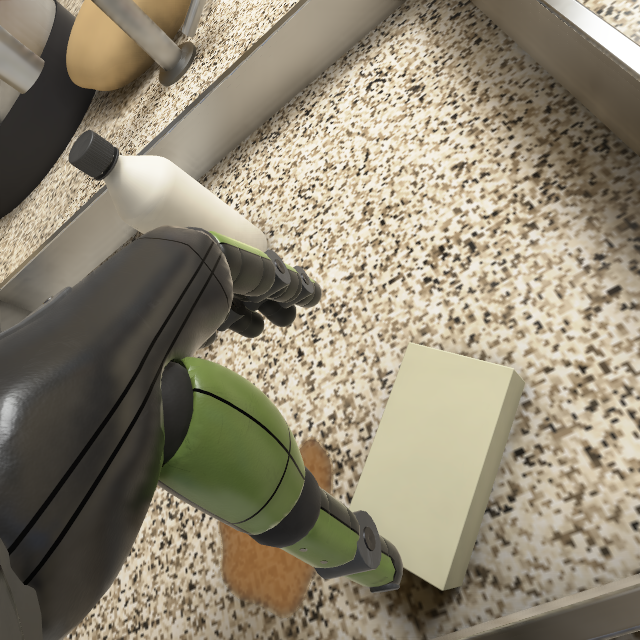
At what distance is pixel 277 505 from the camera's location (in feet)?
0.364

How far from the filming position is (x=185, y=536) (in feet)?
1.139

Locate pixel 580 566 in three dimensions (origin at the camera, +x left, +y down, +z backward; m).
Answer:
(-0.118, 0.112, -0.213)

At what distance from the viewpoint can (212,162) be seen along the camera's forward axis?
505mm

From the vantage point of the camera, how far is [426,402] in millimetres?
251

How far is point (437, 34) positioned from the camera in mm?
388

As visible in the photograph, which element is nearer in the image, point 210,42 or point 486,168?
point 486,168

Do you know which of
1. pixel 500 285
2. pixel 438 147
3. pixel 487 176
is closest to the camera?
pixel 500 285

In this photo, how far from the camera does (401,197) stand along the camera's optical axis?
34.8 centimetres

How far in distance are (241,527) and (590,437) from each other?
19.0cm

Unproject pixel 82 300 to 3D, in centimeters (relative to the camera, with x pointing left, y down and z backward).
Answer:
(4.9, -0.4, -9.7)

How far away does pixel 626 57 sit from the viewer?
0.732ft

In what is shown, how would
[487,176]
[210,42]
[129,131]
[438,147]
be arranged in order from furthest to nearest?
[129,131] > [210,42] > [438,147] > [487,176]

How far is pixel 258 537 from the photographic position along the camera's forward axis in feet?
0.389

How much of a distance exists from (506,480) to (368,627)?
11.0 cm

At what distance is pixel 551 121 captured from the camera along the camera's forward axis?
0.988 ft

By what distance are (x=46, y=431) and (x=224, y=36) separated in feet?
2.184

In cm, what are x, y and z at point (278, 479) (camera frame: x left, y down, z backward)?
(1.0, 3.7, -10.8)

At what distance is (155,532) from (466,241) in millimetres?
317

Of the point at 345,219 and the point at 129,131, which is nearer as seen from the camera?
the point at 345,219

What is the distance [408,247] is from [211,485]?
259 millimetres

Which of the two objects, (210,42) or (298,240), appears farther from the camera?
(210,42)

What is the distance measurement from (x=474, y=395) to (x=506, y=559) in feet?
0.264
